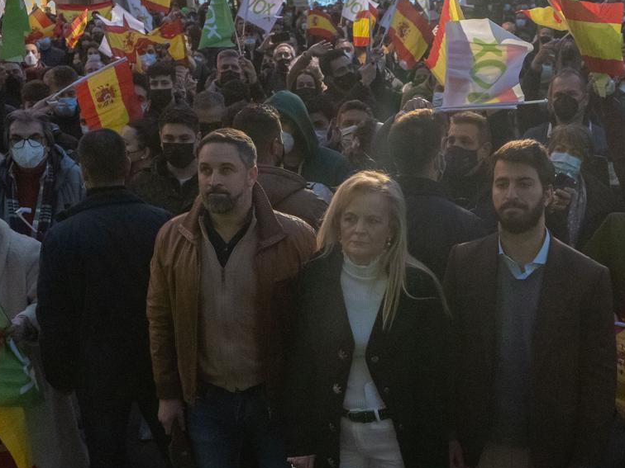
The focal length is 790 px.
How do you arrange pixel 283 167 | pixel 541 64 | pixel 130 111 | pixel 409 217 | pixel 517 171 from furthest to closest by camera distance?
pixel 541 64 → pixel 130 111 → pixel 283 167 → pixel 409 217 → pixel 517 171

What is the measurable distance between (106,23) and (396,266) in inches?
405

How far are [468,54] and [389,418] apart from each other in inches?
119

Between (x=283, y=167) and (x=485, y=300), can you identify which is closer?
(x=485, y=300)

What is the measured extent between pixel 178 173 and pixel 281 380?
2.08 meters

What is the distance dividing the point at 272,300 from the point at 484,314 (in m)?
0.84

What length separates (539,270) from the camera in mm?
2849

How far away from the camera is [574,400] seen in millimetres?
2798

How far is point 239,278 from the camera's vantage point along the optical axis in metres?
3.21

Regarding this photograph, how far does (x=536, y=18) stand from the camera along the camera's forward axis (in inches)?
358

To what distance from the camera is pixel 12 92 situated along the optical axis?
352 inches

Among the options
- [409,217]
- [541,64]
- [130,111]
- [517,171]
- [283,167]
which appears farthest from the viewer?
[541,64]

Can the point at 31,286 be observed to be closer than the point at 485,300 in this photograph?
No

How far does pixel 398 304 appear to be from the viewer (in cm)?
290

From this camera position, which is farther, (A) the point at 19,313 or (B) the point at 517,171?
(A) the point at 19,313

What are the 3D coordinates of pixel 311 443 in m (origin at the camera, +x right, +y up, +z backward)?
(0.00, -0.80, -3.03)

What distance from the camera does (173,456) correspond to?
341 cm

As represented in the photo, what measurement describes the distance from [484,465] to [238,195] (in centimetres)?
144

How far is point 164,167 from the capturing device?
4944mm

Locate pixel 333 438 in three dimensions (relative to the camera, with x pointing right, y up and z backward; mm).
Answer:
(80, -768, -2984)

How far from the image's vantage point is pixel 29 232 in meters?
5.12

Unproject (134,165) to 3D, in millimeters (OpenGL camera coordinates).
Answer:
(-1198, 465, -5496)

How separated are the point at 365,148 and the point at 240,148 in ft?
7.23
